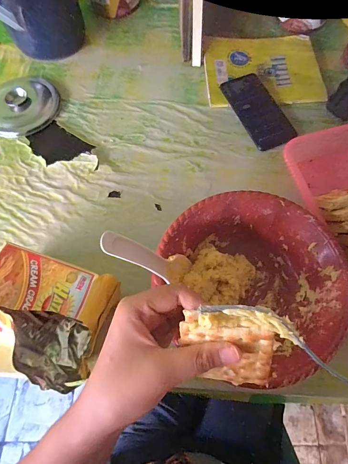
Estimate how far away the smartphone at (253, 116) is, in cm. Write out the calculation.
Opposite edges: (236, 77), (280, 145)
Physical size parallel to the image plane ~ 13.8 cm
Apparent size = sqrt((280 - 236)**2 + (145 - 77)**2) = 81 px
Focal length ~ 290 px
Depth = focal length * physical size / apparent size = 290 * 13.8 / 81 = 49.4 cm
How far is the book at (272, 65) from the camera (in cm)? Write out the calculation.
Opposite edges: (204, 73), (320, 68)
Physical size parallel to the image plane ~ 21.4 cm
Apparent size = sqrt((320 - 204)**2 + (73 - 68)**2) = 116 px
Depth = focal length * physical size / apparent size = 290 * 21.4 / 116 = 53.5 cm
